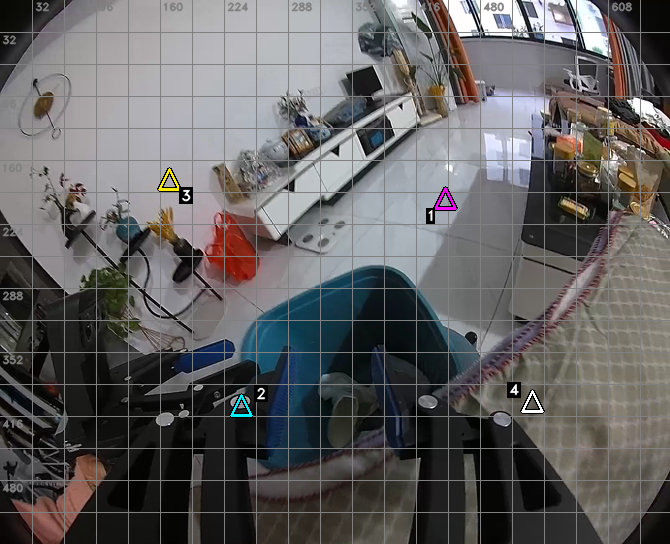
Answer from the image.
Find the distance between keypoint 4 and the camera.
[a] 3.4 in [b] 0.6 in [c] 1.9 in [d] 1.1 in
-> [a] 3.4 in
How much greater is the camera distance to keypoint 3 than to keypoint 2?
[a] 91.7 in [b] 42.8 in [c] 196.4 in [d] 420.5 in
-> [b] 42.8 in
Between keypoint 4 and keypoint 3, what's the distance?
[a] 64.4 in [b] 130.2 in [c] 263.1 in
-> [a] 64.4 in
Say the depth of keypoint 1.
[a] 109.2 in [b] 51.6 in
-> [b] 51.6 in
